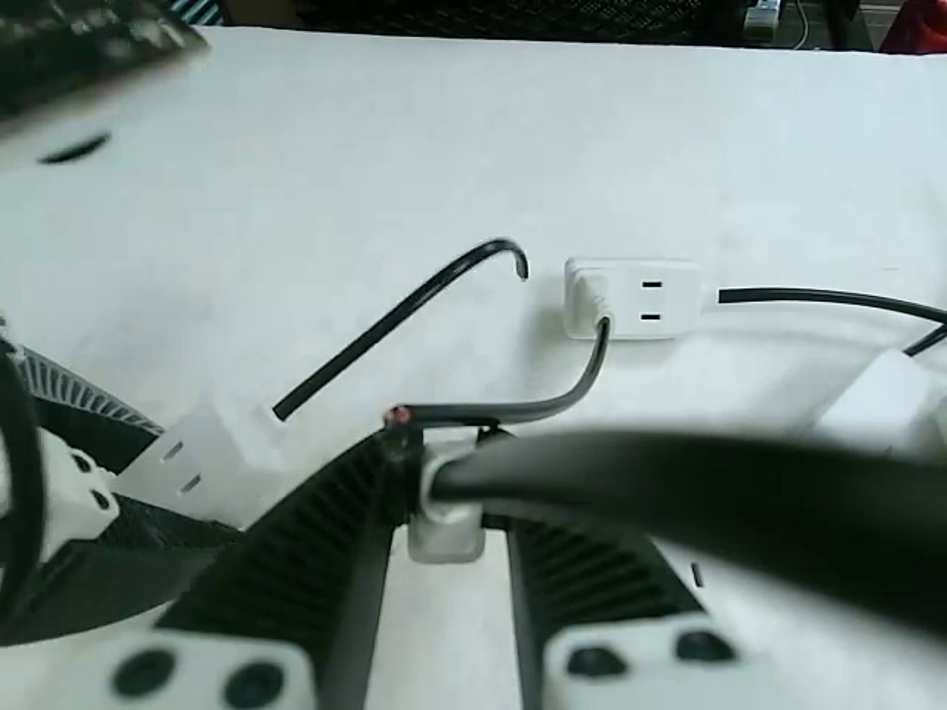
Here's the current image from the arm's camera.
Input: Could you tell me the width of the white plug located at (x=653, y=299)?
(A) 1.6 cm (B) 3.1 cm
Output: (B)
